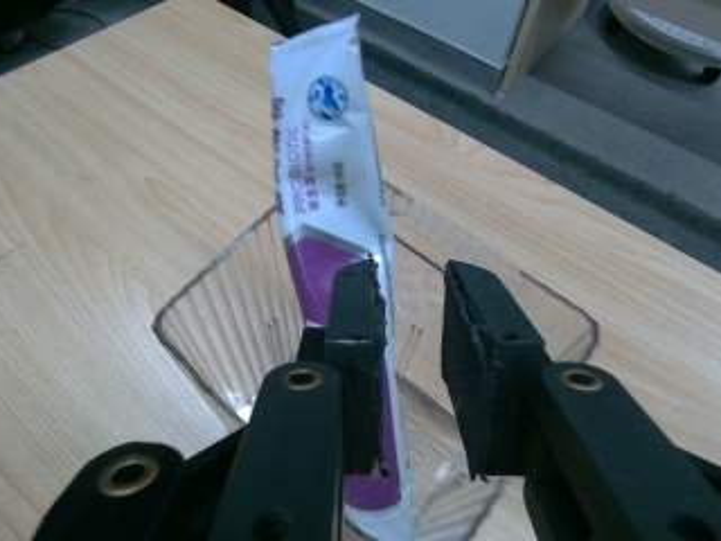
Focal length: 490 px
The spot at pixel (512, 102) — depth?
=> 136.9 cm
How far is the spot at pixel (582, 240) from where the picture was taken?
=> 32.1 cm
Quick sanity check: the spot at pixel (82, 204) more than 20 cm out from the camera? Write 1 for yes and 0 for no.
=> 1
